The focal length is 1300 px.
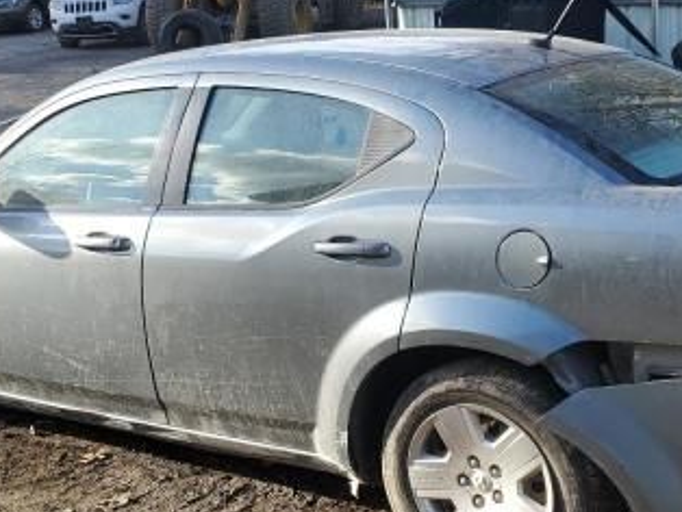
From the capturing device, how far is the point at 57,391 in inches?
189

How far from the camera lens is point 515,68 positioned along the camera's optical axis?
4169 millimetres

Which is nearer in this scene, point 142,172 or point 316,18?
point 142,172

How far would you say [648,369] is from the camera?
11.2 feet

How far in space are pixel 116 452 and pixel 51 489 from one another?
361mm

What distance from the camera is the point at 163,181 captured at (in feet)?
14.5

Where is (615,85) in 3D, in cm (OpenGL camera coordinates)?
(89, 55, -423)

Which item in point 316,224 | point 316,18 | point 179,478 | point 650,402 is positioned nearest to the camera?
point 650,402

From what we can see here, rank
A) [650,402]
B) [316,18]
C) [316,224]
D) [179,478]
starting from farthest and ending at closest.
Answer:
[316,18] → [179,478] → [316,224] → [650,402]

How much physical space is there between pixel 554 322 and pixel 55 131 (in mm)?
2212

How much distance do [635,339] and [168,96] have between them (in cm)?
192

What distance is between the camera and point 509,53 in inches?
172

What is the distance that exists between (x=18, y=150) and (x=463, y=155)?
1.96 metres

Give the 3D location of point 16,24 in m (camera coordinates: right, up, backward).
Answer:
(-7.17, 5.10, -29.40)

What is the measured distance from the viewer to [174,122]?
444 centimetres

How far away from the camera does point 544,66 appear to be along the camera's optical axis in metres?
4.24

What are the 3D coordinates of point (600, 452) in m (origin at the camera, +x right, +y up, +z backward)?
(0.69, -0.52, -3.41)

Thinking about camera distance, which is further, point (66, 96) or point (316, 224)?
point (66, 96)

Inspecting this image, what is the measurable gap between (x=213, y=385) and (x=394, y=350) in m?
0.78

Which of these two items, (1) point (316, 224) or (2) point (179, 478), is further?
(2) point (179, 478)

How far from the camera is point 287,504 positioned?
14.6ft

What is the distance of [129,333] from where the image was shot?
4.45 meters

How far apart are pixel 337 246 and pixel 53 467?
1.73 metres
